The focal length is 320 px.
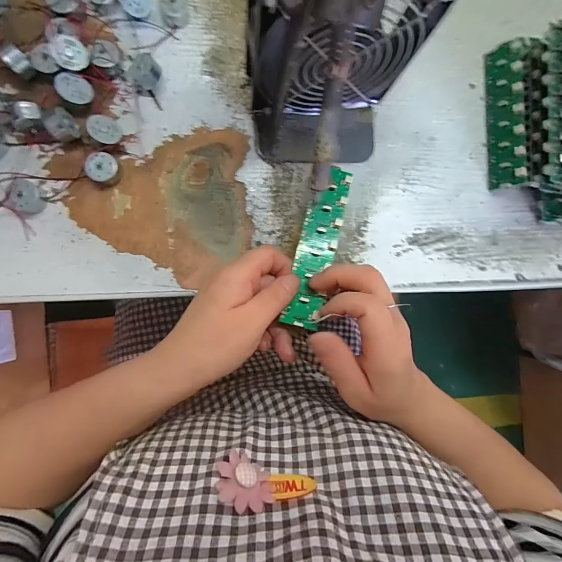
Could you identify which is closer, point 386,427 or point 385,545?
point 385,545

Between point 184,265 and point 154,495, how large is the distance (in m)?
0.161

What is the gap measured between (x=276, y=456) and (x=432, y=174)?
282 mm

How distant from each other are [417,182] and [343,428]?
22.9 cm

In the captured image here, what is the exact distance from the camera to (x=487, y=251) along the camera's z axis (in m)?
0.307

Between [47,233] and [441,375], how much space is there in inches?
43.52

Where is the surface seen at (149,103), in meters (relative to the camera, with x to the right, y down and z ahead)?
(-0.112, -0.151, 0.269)

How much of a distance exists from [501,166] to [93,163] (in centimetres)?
36.1

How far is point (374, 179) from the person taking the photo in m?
0.292

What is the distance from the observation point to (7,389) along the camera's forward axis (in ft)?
1.614

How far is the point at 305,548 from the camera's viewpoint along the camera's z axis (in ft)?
0.544

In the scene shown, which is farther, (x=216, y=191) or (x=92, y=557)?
(x=216, y=191)

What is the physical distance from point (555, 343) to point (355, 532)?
41.53 inches

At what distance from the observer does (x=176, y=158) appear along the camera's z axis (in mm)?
273

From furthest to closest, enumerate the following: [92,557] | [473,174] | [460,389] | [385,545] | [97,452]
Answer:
[460,389] > [473,174] > [97,452] > [385,545] > [92,557]

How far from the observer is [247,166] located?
280 millimetres

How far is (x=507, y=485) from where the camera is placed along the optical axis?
27.2 centimetres

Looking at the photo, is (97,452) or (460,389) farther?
(460,389)

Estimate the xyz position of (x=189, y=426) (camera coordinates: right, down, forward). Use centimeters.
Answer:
(-6.8, 10.8, 23.5)

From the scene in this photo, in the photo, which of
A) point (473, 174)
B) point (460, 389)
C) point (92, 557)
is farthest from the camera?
point (460, 389)

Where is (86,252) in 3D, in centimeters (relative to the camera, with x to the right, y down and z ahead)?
(-16.0, -2.4, 25.9)

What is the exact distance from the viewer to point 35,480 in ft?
0.702

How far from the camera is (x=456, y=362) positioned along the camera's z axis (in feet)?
3.320
